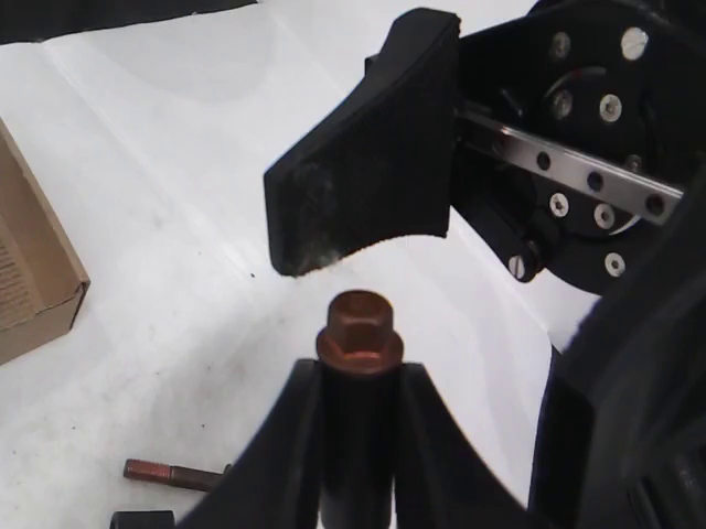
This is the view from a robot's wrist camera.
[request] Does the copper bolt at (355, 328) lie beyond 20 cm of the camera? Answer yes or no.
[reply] no
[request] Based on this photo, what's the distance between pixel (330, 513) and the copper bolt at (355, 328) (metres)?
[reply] 0.042 m
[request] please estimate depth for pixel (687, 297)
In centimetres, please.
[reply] 7.9 cm
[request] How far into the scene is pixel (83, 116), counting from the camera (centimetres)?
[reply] 42.1 cm
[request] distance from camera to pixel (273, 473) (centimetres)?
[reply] 8.0 cm
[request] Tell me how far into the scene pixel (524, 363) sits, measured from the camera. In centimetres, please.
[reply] 54.6 cm
